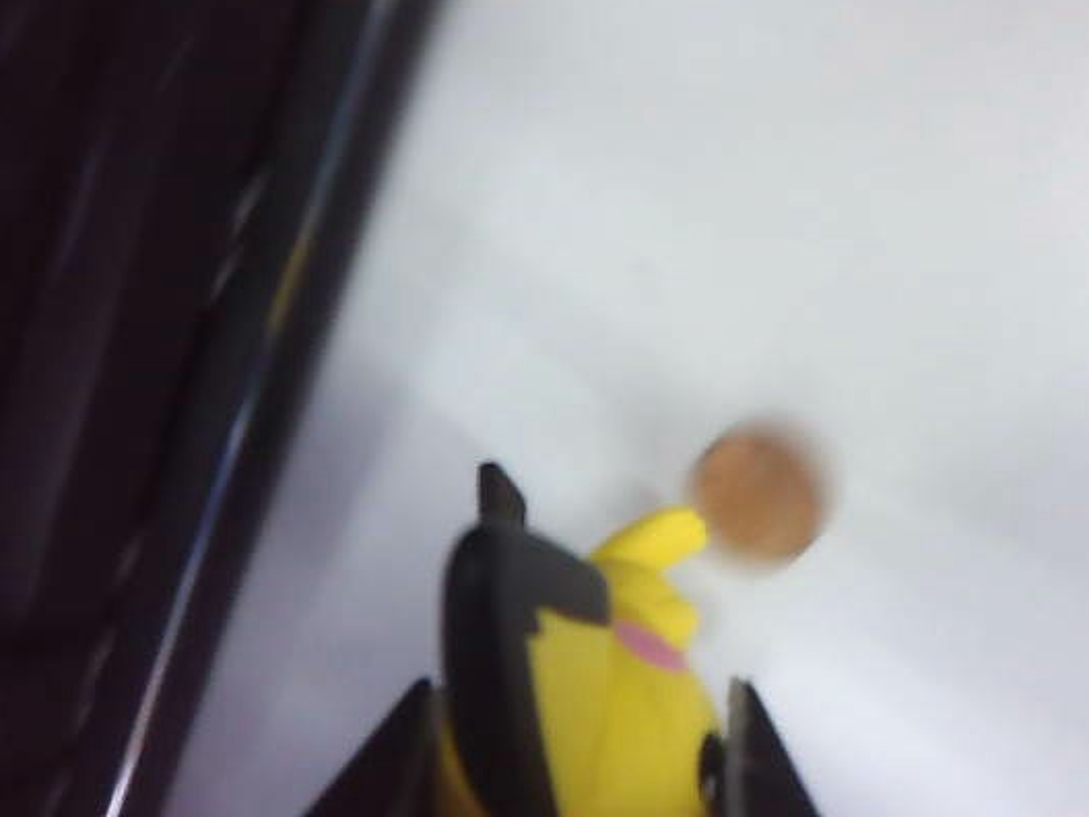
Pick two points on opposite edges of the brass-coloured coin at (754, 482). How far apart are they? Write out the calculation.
Physical span ≈ 2.0 cm
Opposite edges: (725, 434), (798, 554)
Span in the image = √((798 − 725)² + (554 − 434)²) = 140 px
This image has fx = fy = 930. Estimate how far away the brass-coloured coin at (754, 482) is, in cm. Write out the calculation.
Depth = focal length × physical span / span in the image = 930 × 2.0 / 140 = 13.3 cm
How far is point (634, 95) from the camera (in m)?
0.14
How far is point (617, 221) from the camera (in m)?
0.14
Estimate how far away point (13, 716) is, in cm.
13.6
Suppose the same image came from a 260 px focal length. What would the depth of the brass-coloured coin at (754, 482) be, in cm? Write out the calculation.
Depth = focal length × physical span / span in the image = 260 × 2.0 / 140 = 3.7 cm
